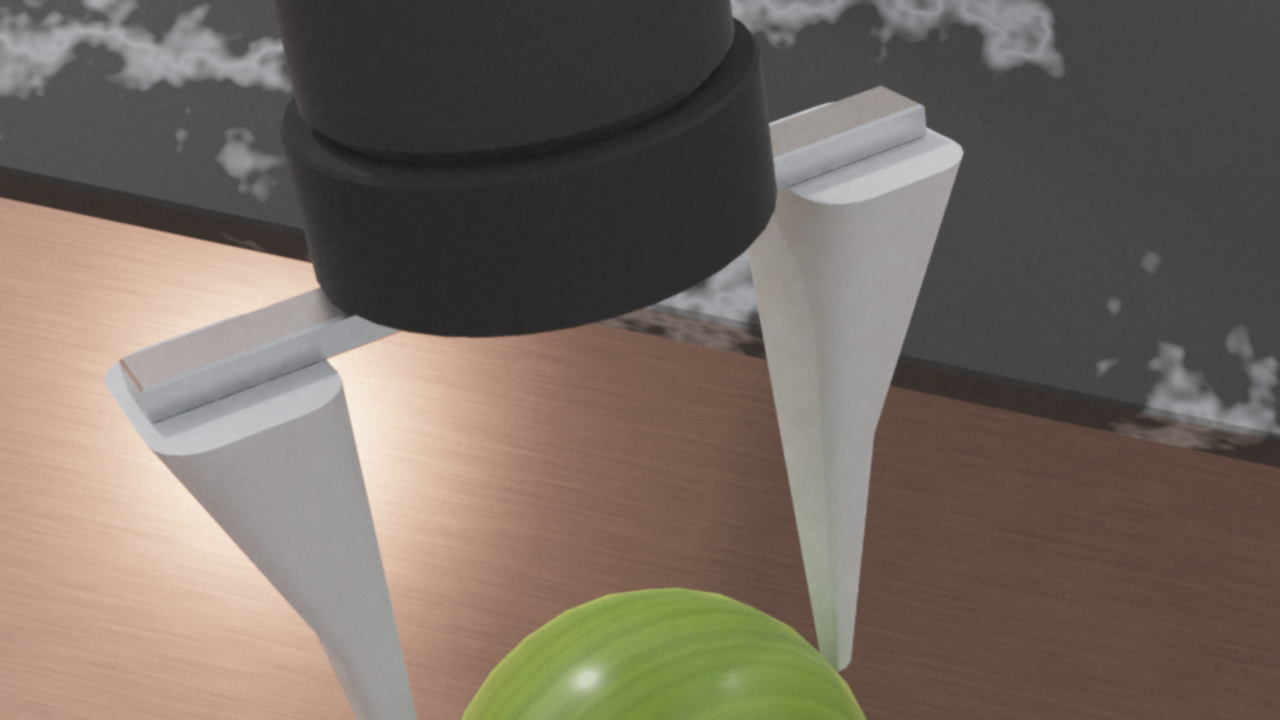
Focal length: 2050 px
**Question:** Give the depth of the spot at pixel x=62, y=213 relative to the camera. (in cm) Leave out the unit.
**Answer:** 141.5

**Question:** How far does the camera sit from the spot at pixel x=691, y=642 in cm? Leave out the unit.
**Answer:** 35.0

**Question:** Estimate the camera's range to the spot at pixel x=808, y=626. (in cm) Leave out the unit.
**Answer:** 130.5

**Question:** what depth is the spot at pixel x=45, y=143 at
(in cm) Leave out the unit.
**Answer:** 75.8

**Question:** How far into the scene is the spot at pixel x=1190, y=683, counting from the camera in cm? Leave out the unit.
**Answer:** 129.0

